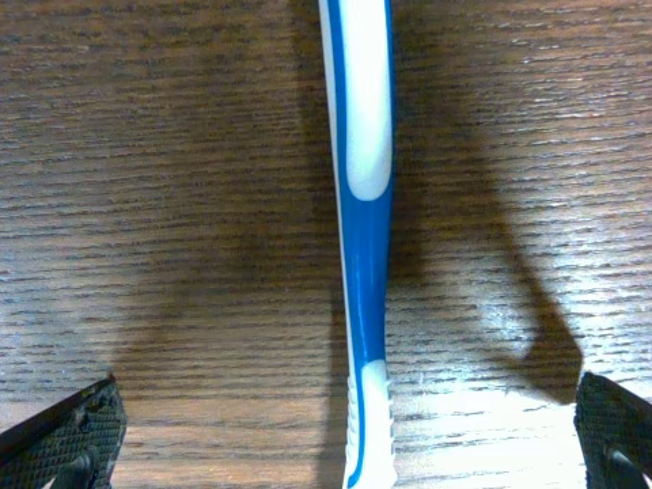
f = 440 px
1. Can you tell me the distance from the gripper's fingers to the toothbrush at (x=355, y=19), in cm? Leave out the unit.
7.4
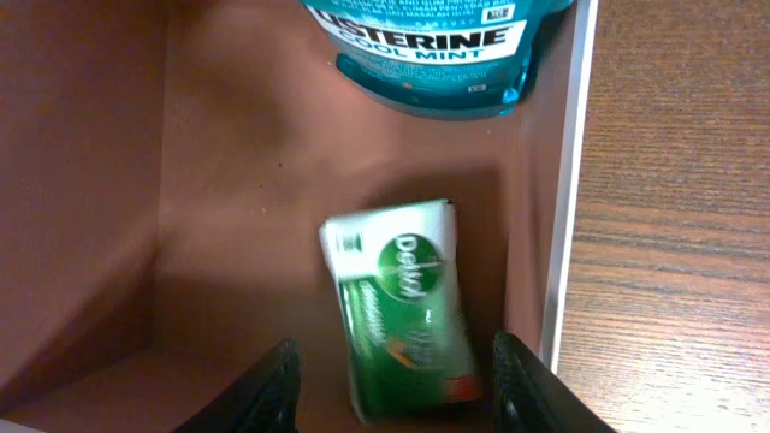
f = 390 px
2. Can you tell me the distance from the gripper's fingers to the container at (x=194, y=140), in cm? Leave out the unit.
17.8
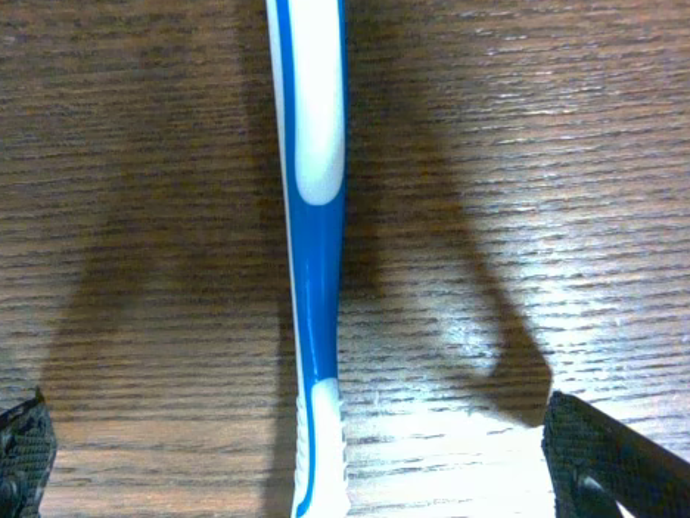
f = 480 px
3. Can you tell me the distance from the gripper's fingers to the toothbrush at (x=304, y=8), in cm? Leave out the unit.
7.4
